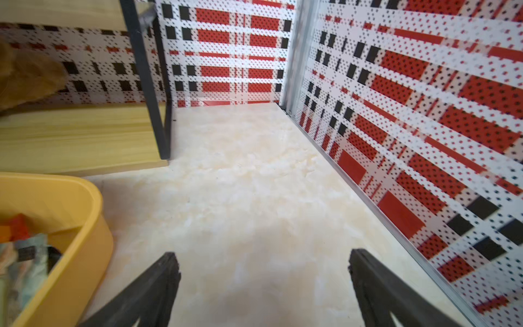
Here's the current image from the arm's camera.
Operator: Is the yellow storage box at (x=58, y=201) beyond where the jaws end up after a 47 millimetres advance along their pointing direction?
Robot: Yes
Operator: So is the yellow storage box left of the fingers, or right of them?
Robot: Left
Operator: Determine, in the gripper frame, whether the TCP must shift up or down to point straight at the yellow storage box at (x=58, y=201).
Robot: Down
